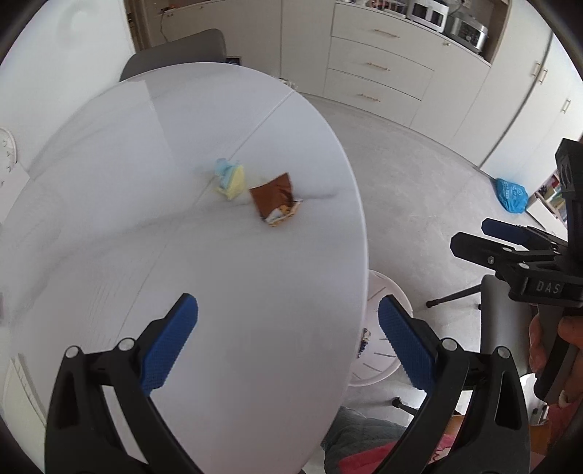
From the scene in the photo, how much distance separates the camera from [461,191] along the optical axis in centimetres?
128.4

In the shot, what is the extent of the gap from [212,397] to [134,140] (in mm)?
450

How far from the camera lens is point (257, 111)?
0.37 m

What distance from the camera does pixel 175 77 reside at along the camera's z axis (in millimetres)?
475

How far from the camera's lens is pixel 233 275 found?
23.2 cm

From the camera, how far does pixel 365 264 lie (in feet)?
0.79

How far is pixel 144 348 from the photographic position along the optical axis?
0.06 meters

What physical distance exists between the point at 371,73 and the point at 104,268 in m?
1.88

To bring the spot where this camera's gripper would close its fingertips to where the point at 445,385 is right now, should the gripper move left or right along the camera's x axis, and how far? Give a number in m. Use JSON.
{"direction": "right", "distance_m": 0.049}

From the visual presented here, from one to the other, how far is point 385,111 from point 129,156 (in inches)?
72.84

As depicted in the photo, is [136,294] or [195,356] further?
[136,294]

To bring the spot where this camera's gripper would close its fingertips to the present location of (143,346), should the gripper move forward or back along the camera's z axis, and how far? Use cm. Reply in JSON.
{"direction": "back", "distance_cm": 6.7}

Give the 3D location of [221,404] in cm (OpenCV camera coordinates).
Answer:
(-6.3, 16.3, 17.0)

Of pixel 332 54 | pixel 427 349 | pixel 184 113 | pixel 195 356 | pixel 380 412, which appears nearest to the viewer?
pixel 427 349

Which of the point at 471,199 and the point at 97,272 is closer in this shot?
the point at 97,272

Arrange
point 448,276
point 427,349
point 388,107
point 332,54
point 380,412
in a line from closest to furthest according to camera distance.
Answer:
point 427,349 < point 380,412 < point 448,276 < point 332,54 < point 388,107

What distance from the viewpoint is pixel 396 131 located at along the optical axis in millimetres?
1523

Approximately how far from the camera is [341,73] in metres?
1.37

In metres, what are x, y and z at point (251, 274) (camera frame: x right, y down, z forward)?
(-0.036, 0.038, 0.233)

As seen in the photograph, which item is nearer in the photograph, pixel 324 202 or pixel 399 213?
pixel 324 202

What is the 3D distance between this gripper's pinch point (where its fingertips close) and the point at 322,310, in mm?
102

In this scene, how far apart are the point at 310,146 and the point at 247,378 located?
0.32 meters

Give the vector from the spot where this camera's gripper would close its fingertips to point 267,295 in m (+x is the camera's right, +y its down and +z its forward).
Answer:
(-0.019, 0.024, 0.093)

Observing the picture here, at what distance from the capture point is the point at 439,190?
4.160 ft

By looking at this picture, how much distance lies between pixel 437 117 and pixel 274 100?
1.67 m

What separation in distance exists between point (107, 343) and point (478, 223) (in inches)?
74.44

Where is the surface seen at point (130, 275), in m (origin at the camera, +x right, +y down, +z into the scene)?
(-0.190, 0.045, 0.225)
